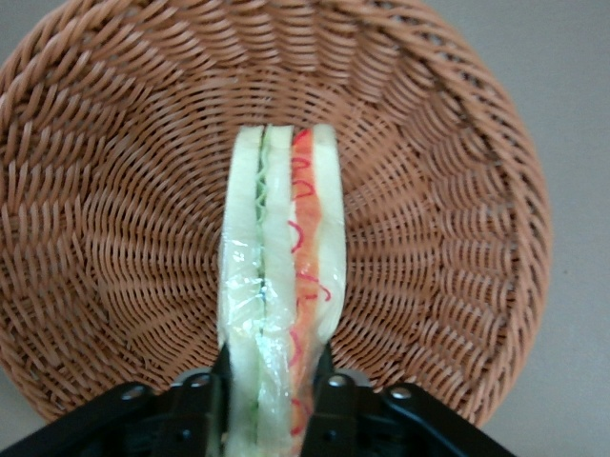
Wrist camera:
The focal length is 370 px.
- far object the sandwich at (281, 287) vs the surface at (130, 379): The surface at (130, 379).
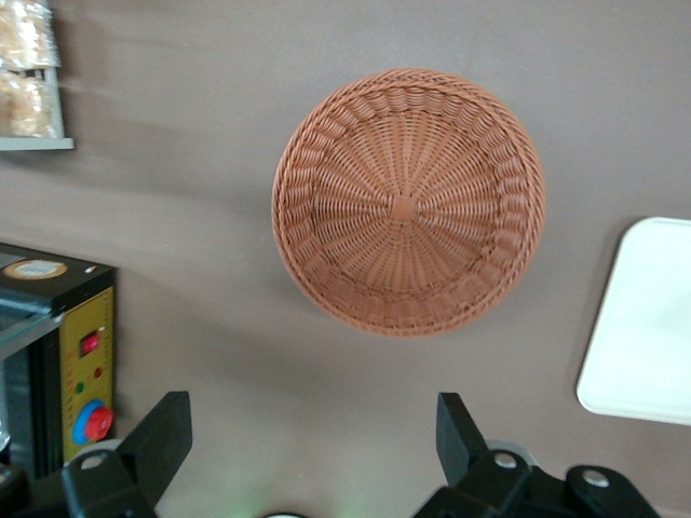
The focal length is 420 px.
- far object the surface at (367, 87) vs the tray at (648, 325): The tray at (648, 325).
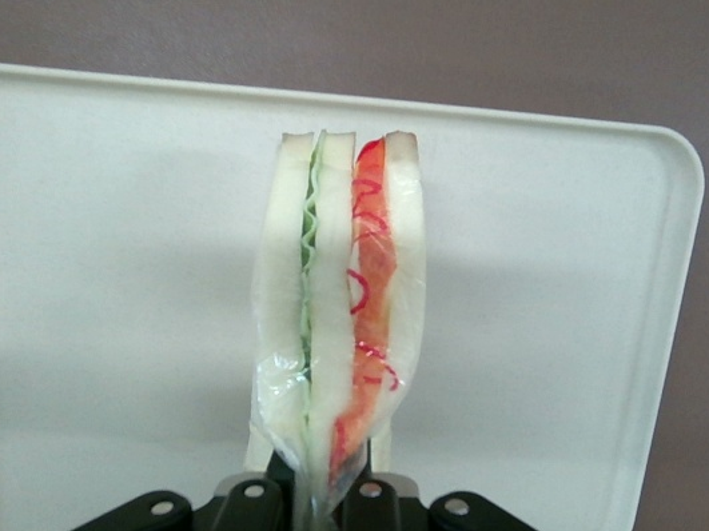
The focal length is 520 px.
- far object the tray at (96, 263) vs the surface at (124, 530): The tray at (96, 263).
